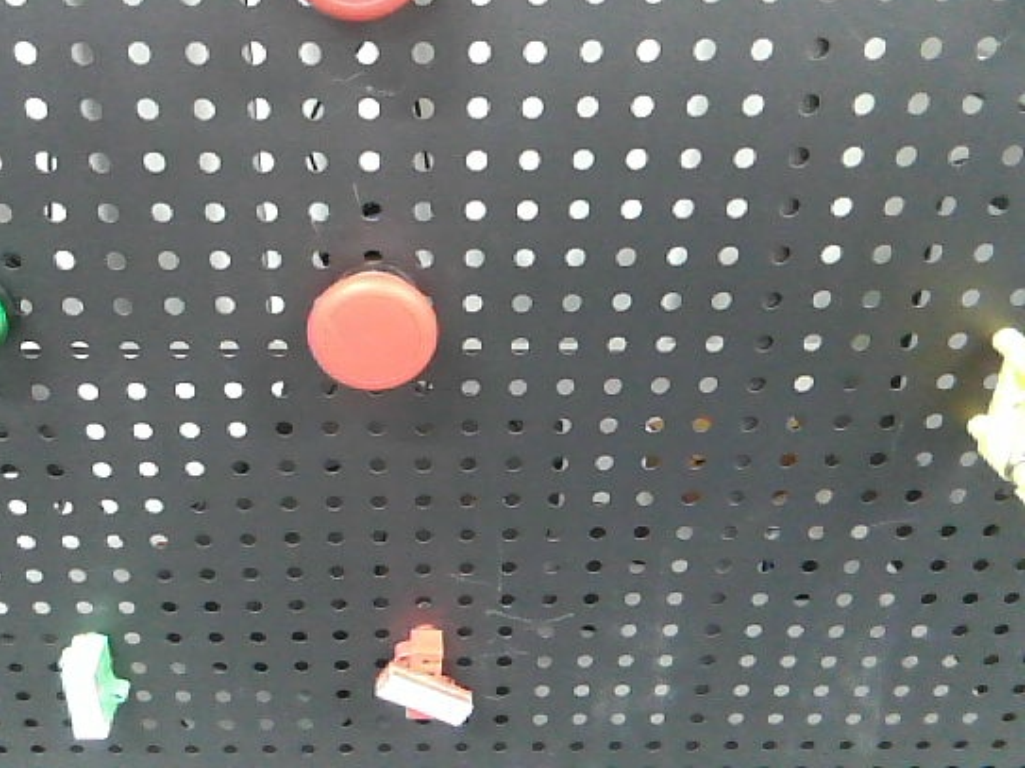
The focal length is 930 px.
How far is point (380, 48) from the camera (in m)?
0.261
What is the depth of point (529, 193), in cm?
27.9
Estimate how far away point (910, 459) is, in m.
0.327
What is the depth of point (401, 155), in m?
0.274
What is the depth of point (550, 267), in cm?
29.0
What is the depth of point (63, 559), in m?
0.341
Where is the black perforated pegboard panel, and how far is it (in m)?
(703, 183), 0.279 m
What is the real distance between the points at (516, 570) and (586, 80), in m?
0.182
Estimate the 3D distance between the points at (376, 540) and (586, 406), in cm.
9.2
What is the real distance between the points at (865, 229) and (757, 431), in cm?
7.8
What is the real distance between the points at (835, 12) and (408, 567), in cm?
23.0
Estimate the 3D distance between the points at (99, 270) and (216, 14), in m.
0.089
